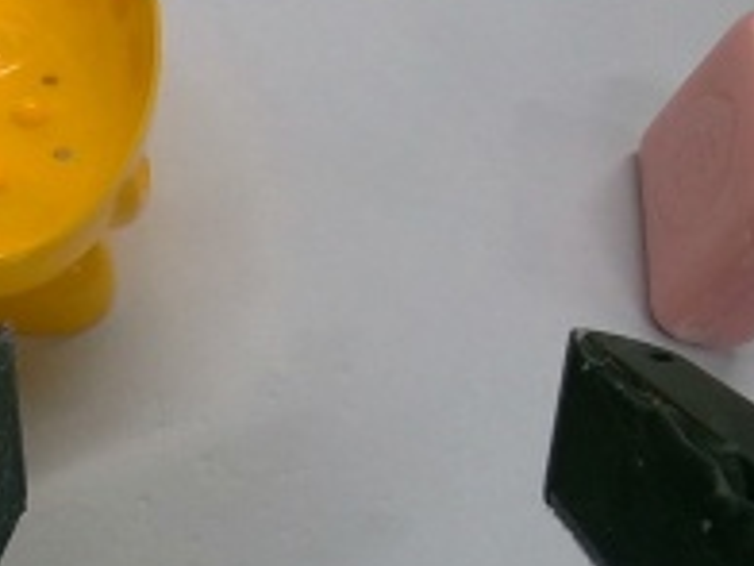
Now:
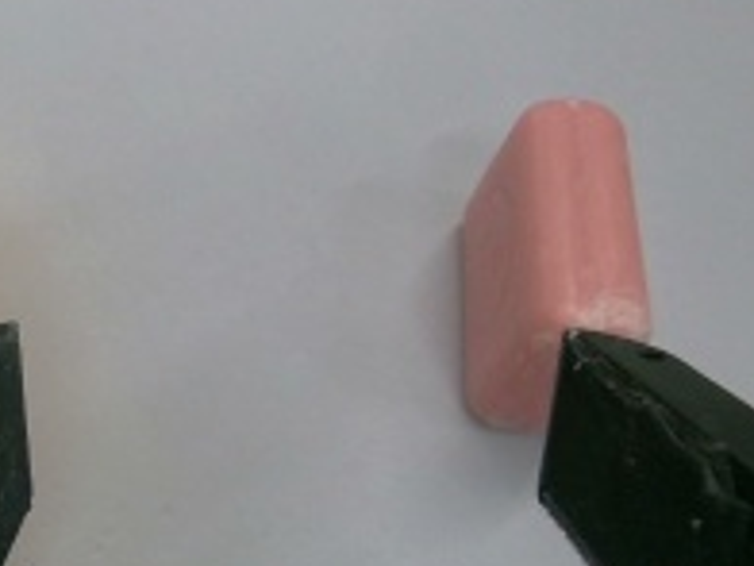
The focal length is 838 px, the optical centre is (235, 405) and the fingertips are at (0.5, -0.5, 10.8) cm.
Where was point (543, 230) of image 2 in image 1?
out of view
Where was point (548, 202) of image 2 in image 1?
out of view
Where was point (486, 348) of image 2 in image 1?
[684, 247]
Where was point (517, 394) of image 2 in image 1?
[725, 289]
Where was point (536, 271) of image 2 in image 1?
out of view
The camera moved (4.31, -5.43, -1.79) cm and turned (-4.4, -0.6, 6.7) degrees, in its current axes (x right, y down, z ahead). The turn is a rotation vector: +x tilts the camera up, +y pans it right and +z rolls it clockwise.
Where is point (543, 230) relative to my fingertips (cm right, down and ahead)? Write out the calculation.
In image 1: out of view, so can't triangulate
Depth ≈ 20.6 cm
Right of the camera = (x − centre x) × depth / focal length = (543 − 235) × 20.6 / 838 = 7.6 cm
Down from the camera = (y − centre y) × depth / focal length = (230 − 405) × 20.6 / 838 = -4.3 cm
Offset = (right, down, depth) − fingertips = (7.6, -4.3, 20.6) − (0.5, -0.5, 10.8) = (7.1, -3.8, 9.8) cm
If I closed now, would that point be between the fingertips? no
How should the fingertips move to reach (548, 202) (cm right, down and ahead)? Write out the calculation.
In image 1: out of view, so can't triangulate
Depth ≈ 20.9 cm
Right of the camera = (x − centre x) × depth / focal length = (548 − 235) × 20.9 / 838 = 7.8 cm
Down from the camera = (y − centre y) × depth / focal length = (202 − 405) × 20.9 / 838 = -5.1 cm
Offset = (right, down, depth) − fingertips = (7.8, -5.1, 20.9) − (0.5, -0.5, 10.8) = (7.3, -4.6, 10.1) cm
If I closed now, would that point be between the fingertips? no
